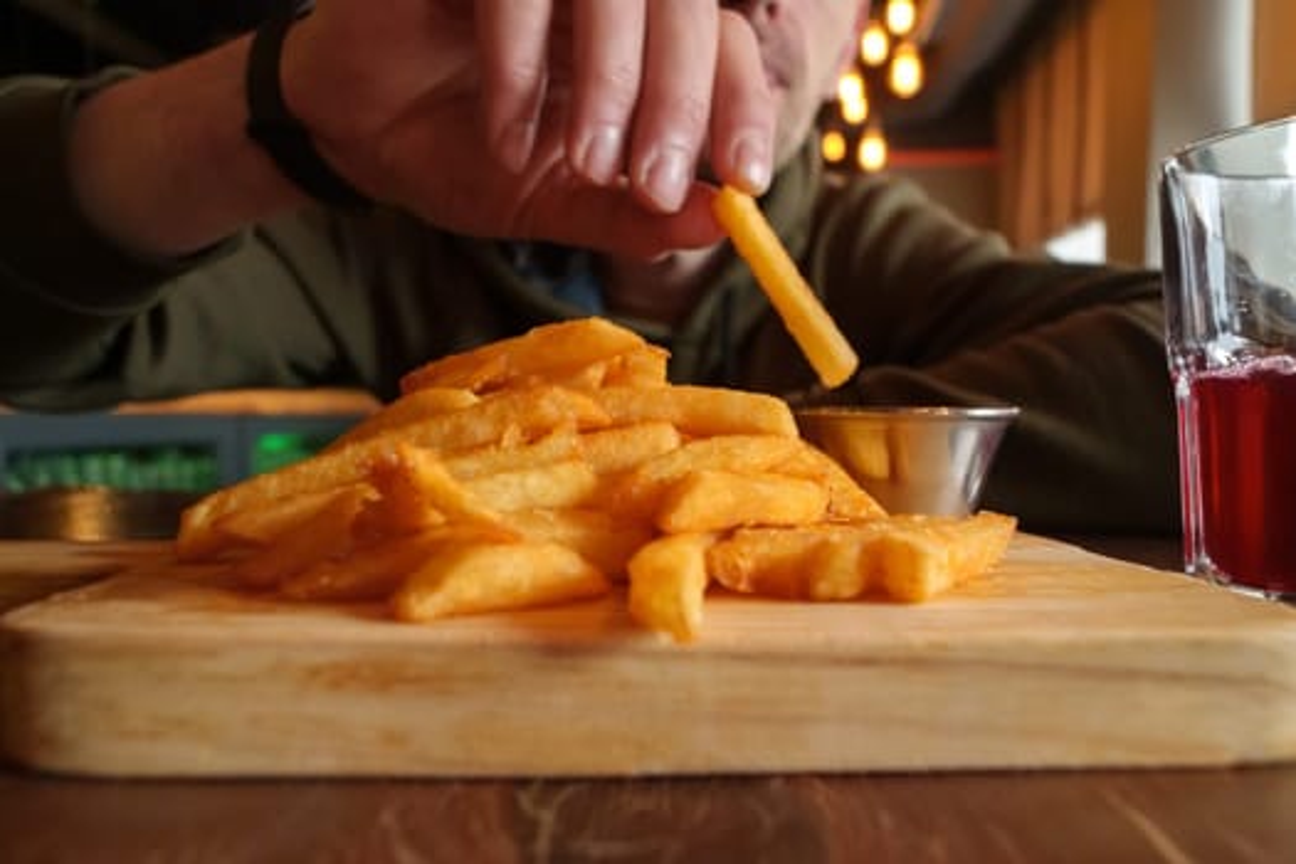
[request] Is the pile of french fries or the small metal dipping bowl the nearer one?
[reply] The pile of french fries
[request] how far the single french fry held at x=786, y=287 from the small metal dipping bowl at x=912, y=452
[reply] Approximately 4.4 inches
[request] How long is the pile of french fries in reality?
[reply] Approximately 7.7 inches
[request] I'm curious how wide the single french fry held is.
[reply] Approximately 0.4 inches
